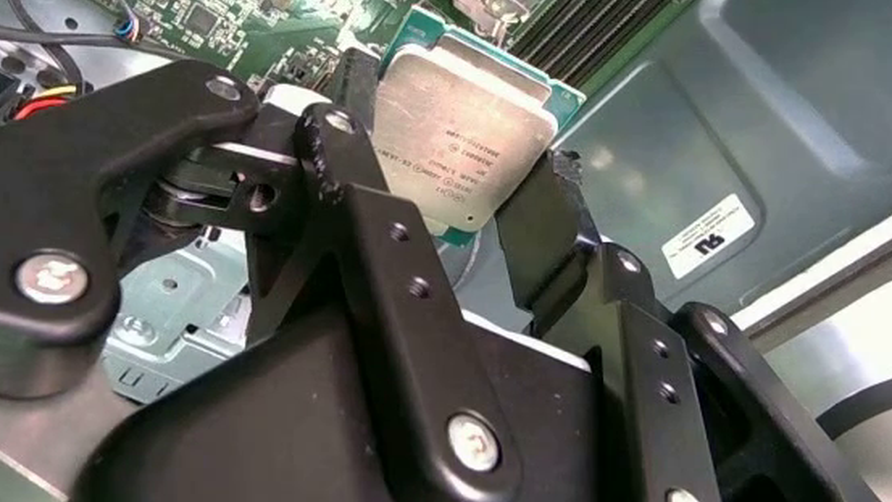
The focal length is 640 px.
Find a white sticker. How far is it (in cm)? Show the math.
Location: (705, 239)
Opposite edges: (670, 265), (746, 208)
Size in pixels = √((746 - 670)² + (265 - 208)²) = 95 px
Physical size ≈ 3.0 cm
Distance = focal length · physical size / size in pixels = 640 · 3.0 / 95 = 20.2 cm
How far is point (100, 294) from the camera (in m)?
0.06
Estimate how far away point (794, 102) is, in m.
0.21
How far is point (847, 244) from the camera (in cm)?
15.4
